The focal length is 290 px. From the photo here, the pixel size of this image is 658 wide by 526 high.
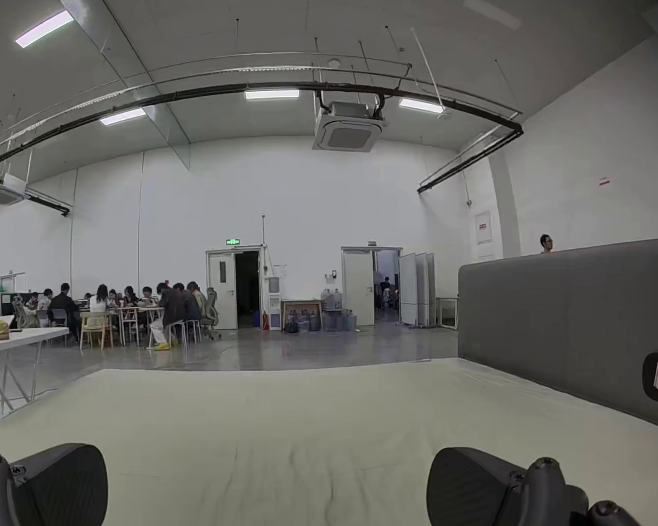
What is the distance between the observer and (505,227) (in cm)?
726.3

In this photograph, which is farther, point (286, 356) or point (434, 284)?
point (434, 284)

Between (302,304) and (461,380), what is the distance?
5.95 m

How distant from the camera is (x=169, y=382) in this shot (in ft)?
3.32

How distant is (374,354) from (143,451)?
4124 mm

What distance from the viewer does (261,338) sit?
19.206 feet

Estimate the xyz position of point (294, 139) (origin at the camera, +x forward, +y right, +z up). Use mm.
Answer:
(7854, -859, 3602)

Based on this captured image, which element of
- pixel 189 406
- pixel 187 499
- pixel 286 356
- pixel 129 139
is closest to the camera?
pixel 187 499

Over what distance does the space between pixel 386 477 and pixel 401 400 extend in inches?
18.12

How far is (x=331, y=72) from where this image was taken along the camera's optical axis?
16.485ft

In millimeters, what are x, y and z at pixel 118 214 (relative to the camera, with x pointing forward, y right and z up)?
(6576, -5805, 1624)

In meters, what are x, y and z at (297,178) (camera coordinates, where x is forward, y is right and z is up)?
(7.727, -0.798, 2.344)

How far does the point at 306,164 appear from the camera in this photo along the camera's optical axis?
7.82 m

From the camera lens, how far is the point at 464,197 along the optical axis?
28.360ft

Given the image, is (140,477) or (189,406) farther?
(189,406)

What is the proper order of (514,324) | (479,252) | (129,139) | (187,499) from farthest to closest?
(479,252), (129,139), (514,324), (187,499)

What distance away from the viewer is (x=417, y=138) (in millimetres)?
8208

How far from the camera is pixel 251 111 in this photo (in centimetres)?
643.9

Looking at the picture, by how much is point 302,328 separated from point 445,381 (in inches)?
225.96

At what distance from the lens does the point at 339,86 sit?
12.158 feet

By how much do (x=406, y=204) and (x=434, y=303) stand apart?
2991 millimetres

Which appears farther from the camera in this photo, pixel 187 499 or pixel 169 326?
pixel 169 326

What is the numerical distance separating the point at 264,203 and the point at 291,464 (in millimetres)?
7443
